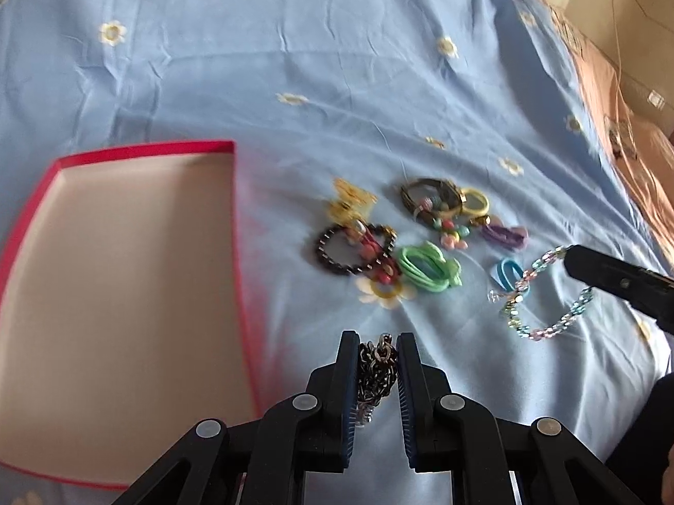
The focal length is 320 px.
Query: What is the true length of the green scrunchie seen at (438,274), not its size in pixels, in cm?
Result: 5.2 cm
